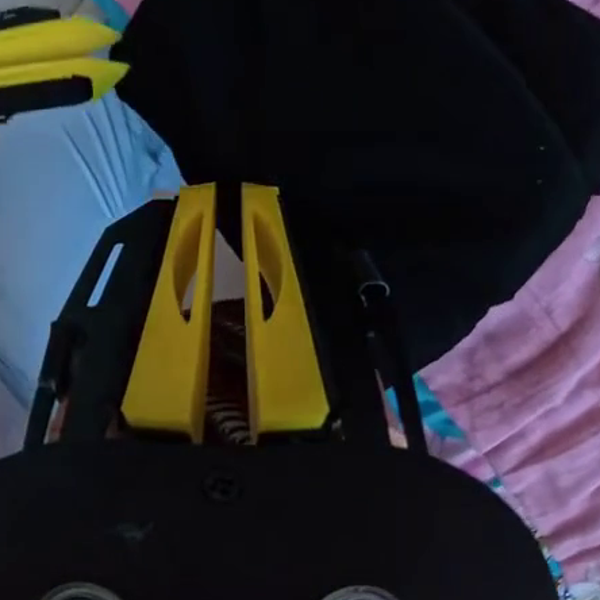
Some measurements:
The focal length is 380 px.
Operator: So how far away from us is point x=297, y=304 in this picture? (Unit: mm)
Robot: 84 millimeters
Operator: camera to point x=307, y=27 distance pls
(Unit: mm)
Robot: 151 millimeters
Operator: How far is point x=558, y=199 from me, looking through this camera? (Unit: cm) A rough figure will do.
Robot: 14 centimeters
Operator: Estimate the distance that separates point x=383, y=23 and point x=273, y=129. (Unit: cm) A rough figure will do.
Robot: 7 centimeters
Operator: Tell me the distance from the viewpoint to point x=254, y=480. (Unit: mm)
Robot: 54 millimeters
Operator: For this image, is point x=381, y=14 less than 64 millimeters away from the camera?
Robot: nope
